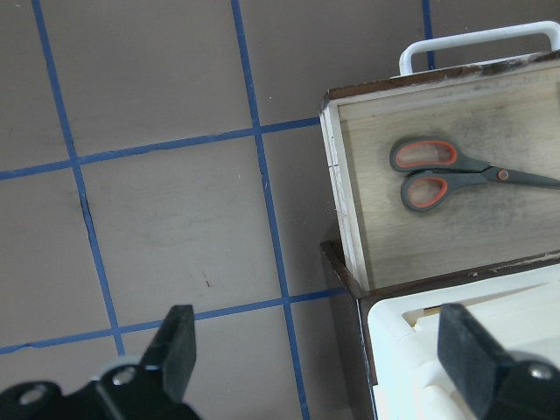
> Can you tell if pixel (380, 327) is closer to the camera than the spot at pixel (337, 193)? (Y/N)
Y
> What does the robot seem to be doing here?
It may be reaching toward an open drawer, perhaps to open or close it or to handle what's inside.
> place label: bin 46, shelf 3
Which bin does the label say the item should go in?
The label says it should go in bin 46.
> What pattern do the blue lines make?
A grid of large squares
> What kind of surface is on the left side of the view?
It is a grey tiled surface with blue lines between the tiles.
